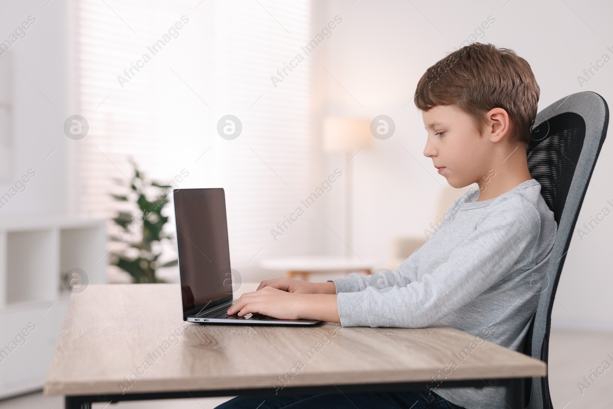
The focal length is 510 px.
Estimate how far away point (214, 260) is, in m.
0.987
